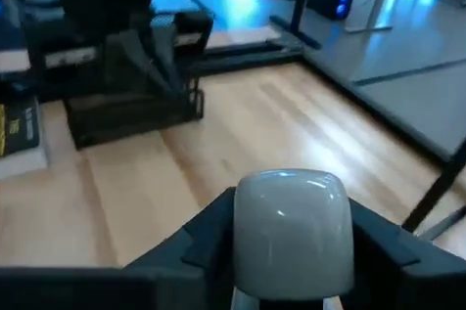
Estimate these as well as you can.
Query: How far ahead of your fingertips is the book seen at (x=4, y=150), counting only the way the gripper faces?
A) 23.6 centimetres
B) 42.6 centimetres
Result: A)
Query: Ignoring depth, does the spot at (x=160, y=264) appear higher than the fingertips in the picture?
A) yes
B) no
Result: B)
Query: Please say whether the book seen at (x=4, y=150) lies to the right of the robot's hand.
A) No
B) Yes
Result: A)
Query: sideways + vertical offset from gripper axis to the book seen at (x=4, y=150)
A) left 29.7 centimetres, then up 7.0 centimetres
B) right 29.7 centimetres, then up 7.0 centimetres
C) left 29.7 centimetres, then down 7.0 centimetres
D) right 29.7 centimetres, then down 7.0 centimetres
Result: C)
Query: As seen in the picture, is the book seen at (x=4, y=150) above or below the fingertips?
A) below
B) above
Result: B)
